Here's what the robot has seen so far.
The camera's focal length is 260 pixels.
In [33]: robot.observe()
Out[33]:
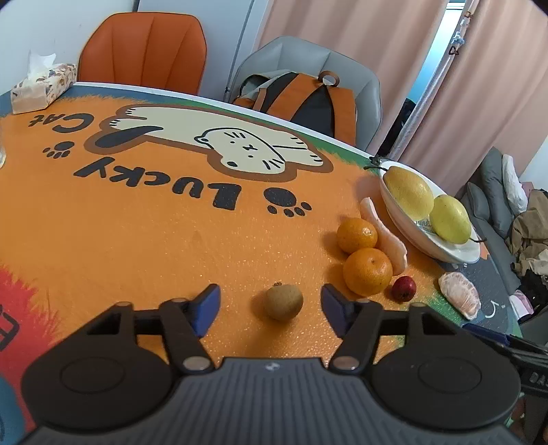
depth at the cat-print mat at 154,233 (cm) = 19.3
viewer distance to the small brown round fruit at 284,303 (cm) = 16.4
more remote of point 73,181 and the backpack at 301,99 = backpack at 301,99
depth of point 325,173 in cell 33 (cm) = 35.2
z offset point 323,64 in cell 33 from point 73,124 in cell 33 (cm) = 45.7
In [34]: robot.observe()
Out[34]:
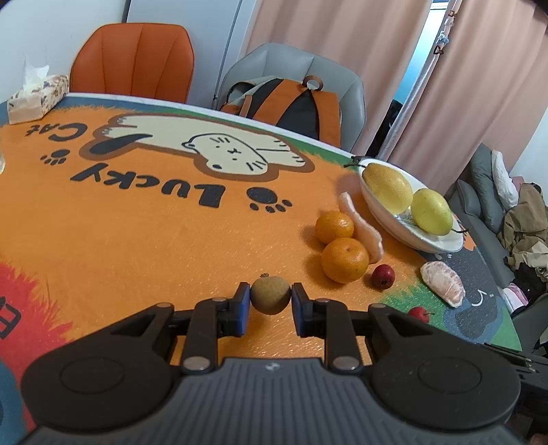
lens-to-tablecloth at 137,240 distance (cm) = 19.8
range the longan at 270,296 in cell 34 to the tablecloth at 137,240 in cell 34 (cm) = 13.1
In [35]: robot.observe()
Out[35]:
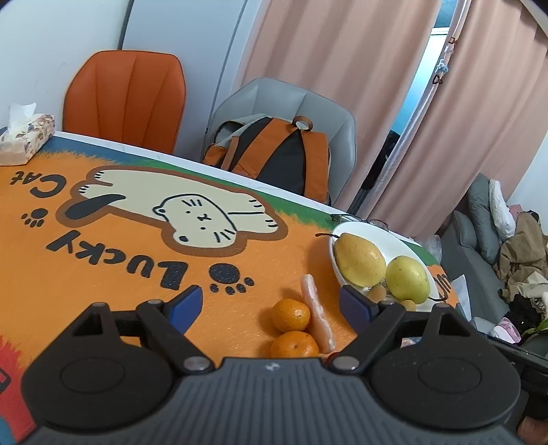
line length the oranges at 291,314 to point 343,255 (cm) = 12.0
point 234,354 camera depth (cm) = 22.0
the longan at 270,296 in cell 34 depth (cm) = 14.2
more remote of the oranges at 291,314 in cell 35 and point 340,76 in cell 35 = point 340,76 in cell 35
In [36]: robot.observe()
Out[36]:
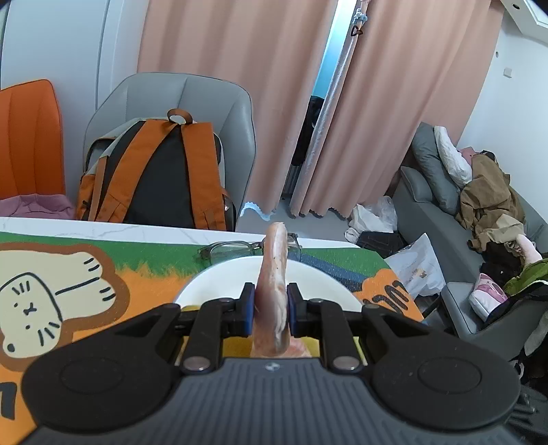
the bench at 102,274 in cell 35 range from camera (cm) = 22.9
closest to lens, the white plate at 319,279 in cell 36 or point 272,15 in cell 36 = white plate at 319,279 in cell 36
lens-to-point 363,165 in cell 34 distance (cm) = 36.5
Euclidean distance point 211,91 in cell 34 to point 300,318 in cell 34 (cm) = 106.5
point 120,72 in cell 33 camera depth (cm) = 68.5
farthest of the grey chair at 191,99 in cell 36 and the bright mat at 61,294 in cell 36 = grey chair
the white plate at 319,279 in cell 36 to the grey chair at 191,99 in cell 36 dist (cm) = 57.5
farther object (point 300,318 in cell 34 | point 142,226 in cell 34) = point 142,226 in cell 34
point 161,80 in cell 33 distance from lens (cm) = 77.5
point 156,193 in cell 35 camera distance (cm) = 36.0
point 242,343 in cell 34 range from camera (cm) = 16.6
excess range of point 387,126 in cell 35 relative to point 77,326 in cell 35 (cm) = 131.6
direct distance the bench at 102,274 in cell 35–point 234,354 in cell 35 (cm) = 16.4
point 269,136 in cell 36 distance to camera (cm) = 138.2
